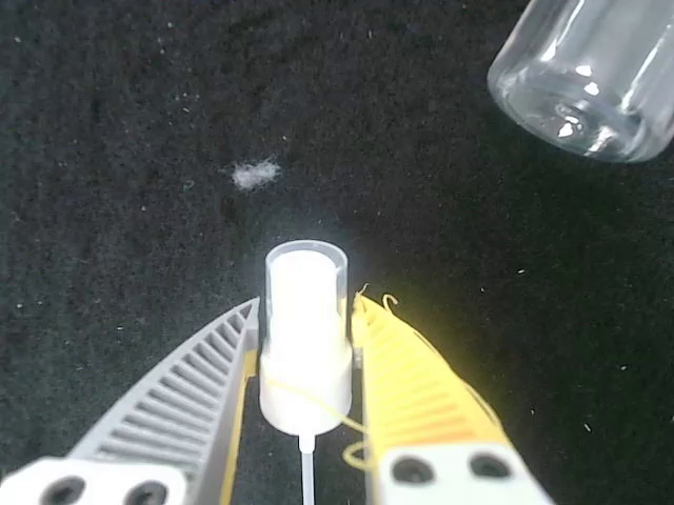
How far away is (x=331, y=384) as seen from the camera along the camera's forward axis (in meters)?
0.118

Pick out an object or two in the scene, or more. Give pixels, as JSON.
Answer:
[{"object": "clear bottle", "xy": [590, 74]}]

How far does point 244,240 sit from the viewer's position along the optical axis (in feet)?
0.458

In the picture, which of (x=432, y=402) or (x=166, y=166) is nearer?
(x=432, y=402)

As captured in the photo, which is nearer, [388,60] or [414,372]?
[414,372]

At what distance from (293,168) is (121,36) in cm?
5.9

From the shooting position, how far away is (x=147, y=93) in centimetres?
13.5

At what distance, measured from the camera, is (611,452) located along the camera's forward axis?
5.87 inches

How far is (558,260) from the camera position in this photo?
0.143 metres

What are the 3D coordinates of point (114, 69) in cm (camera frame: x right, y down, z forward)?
(-5.8, -4.9, 13.4)

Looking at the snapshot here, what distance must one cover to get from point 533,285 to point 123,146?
12.6 centimetres

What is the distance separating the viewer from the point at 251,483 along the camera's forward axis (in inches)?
5.78

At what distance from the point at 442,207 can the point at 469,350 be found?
1.73 inches

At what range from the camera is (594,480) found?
0.492 ft

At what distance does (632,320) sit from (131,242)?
151mm

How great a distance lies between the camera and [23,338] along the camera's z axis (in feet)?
0.462

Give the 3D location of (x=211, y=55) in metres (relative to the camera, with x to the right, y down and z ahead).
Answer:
(-0.031, -0.053, 0.134)
